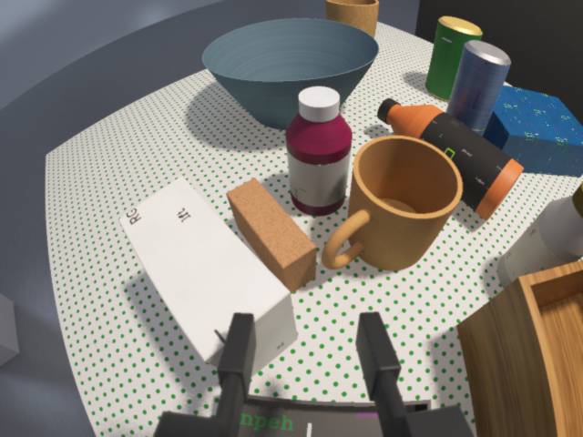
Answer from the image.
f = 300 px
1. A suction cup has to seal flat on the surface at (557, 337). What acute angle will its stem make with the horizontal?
90 deg
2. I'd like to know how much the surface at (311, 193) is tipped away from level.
90 deg
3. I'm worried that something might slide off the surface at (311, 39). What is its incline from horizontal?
64 deg
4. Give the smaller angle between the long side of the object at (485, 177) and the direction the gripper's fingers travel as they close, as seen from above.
53 deg
